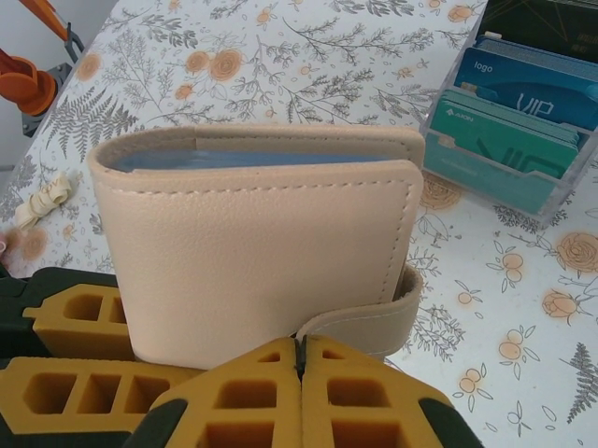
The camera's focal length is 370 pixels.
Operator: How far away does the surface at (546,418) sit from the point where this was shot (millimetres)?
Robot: ~231 millimetres
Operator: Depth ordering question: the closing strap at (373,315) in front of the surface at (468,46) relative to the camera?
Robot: Yes
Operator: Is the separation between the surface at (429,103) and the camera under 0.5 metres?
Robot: Yes
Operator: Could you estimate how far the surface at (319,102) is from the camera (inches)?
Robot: ~13.7 inches
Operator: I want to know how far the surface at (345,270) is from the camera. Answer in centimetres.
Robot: ~8.5 centimetres
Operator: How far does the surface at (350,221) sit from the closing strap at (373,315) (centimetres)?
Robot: ~2.8 centimetres
